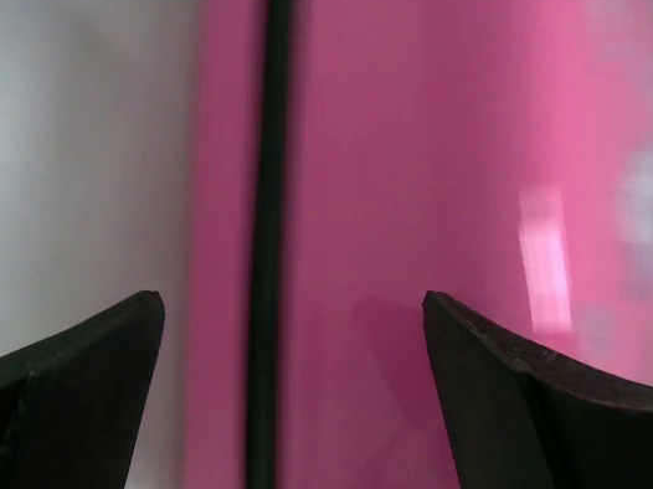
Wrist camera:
> Tell me: pixel (150, 152) or pixel (217, 471), which is nearer the camera? Answer in JSON.
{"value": "pixel (217, 471)"}
> Tell me: pixel (283, 209) or pixel (170, 426), which is nearer the camera? Answer in JSON.
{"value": "pixel (283, 209)"}
> Say whether pixel (50, 41) is located less than 10cm from the camera that shot this. Answer in JSON.
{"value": false}
> What is the distance between the camera and pixel (198, 315)? Give it in centimeters. Answer in JSON.
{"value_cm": 23.8}
> What's the camera's distance to pixel (93, 214)? Give it in centimeters. Answer in JSON.
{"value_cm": 25.3}
> distance from pixel (170, 426) to pixel (198, 315)? Give it in centimeters. Answer in JSON.
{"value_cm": 10.3}
